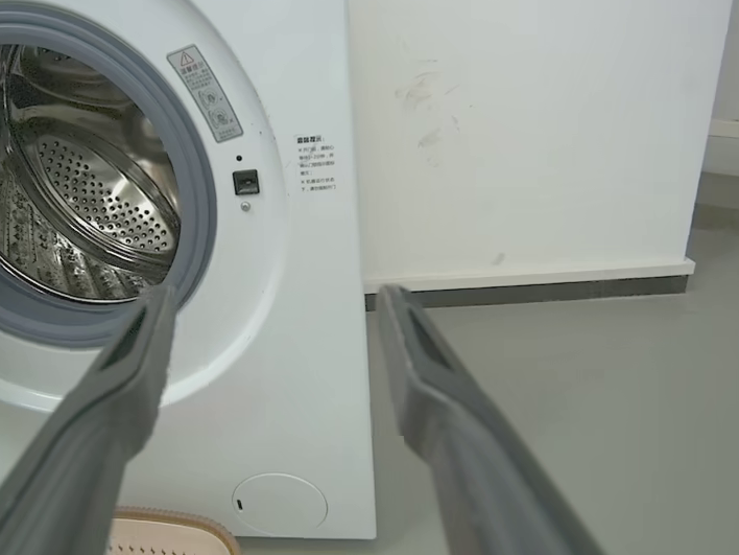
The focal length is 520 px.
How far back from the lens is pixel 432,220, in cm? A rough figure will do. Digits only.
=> 111
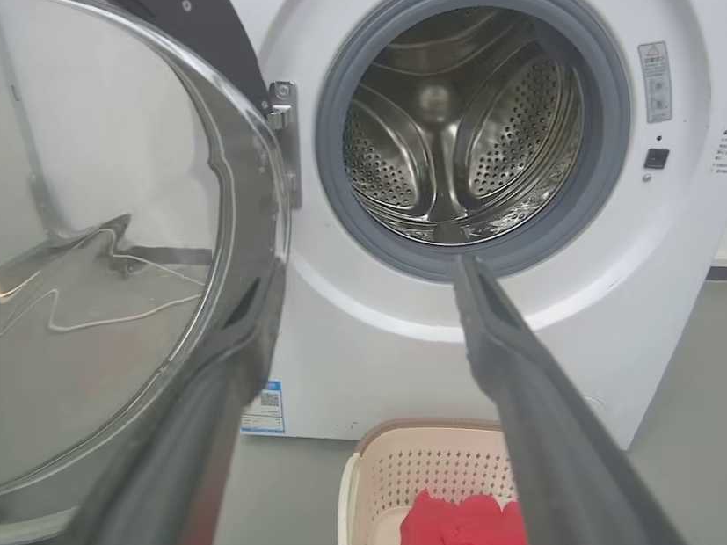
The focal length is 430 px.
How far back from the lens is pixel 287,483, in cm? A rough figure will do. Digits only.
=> 67
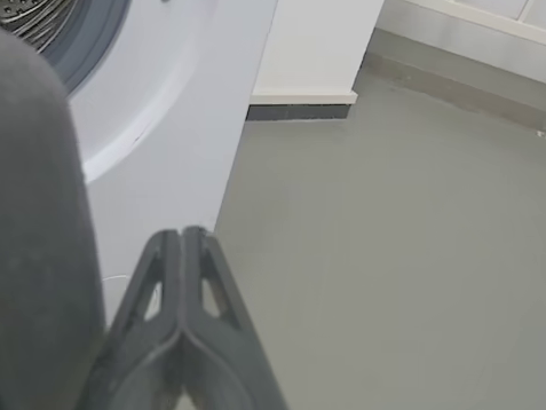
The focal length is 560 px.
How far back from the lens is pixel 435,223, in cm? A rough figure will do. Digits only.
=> 121
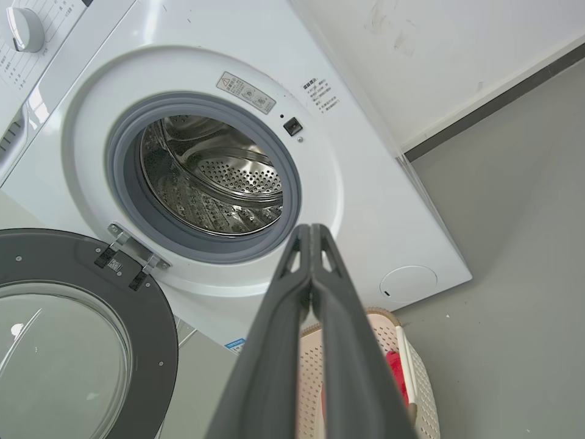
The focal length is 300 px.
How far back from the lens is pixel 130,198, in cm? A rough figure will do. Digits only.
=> 57
